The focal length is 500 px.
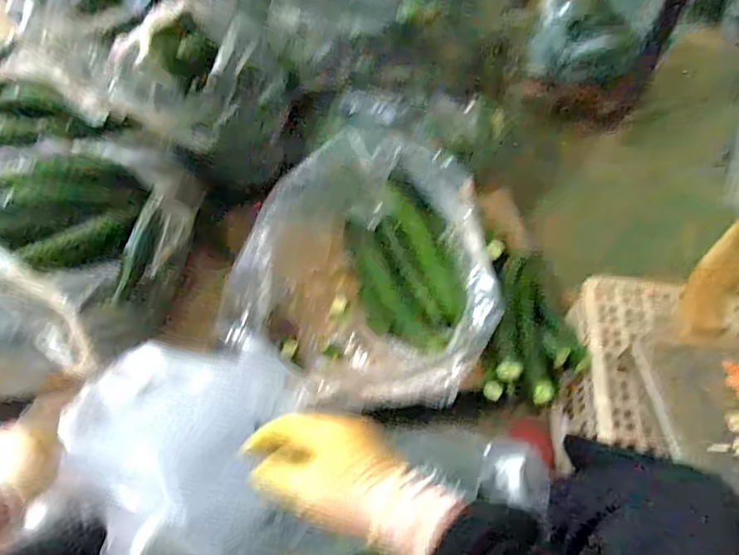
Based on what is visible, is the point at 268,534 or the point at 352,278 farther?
the point at 352,278

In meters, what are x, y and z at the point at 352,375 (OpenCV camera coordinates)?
(-0.026, 0.148, 0.762)

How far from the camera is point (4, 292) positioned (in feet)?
1.943

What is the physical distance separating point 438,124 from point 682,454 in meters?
0.642

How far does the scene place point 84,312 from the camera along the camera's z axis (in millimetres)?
639

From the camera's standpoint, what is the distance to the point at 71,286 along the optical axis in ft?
2.141

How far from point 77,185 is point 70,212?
49 millimetres

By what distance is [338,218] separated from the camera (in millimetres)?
907

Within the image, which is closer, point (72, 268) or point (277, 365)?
point (72, 268)

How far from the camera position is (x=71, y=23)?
79.3 cm

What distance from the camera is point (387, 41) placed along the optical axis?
2.855 feet

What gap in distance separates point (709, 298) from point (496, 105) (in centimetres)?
48.4

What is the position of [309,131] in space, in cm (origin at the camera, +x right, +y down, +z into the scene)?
(-11.1, -26.8, 92.4)

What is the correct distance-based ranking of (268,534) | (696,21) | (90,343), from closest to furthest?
(268,534) → (90,343) → (696,21)

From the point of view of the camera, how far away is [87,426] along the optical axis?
2.001 ft

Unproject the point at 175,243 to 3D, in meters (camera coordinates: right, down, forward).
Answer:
(-0.284, -0.049, 0.735)

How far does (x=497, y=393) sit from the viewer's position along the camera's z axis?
0.730m

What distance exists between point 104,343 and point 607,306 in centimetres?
78.7

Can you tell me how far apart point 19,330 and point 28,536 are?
0.985ft

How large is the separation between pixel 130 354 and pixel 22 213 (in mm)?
223

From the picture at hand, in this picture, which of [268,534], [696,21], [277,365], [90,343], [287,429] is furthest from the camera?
[696,21]

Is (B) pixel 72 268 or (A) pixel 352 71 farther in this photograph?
(A) pixel 352 71

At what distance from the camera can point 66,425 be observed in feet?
1.975
